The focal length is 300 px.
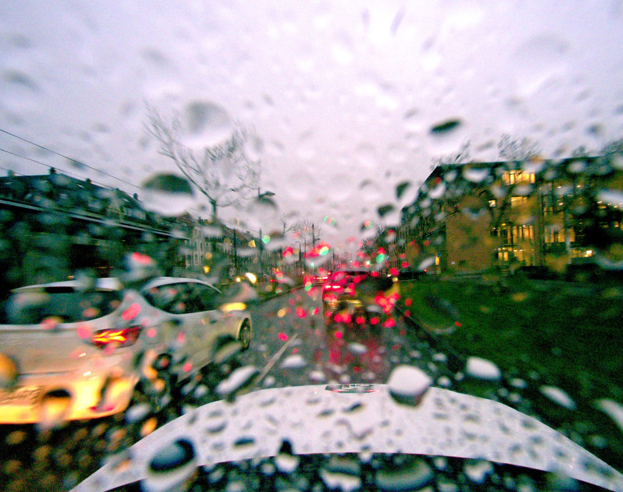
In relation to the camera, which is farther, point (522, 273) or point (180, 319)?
point (522, 273)

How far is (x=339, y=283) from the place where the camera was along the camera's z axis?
27.7ft

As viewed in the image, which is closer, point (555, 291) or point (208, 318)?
point (208, 318)

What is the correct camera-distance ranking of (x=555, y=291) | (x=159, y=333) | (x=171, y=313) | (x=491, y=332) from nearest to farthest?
(x=159, y=333)
(x=171, y=313)
(x=491, y=332)
(x=555, y=291)

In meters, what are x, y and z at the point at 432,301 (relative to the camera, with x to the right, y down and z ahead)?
(4.75, 2.10, 11.00)

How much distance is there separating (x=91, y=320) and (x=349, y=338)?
20.9 ft

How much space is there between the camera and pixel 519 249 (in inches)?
1572

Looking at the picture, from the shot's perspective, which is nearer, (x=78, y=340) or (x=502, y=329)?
(x=78, y=340)

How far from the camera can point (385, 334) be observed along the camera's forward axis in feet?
26.0

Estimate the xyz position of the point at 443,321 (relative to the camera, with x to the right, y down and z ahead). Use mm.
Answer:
(3270, 1839, 6892)

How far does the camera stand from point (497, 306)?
8412 millimetres

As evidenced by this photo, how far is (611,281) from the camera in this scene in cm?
1240

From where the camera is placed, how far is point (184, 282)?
4161mm

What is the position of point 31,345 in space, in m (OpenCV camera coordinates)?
(-2.00, 0.72, 2.36)

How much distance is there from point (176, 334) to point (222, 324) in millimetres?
1060

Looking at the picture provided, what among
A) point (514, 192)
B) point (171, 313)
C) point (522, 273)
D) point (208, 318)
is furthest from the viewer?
point (522, 273)

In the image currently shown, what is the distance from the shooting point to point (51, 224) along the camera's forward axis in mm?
5868

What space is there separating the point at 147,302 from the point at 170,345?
0.63 m

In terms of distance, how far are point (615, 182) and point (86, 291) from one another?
82.0ft

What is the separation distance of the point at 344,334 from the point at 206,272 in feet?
210

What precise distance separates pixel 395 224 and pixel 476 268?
1253cm

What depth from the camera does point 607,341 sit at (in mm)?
4200

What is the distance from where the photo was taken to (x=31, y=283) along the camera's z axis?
2782 millimetres
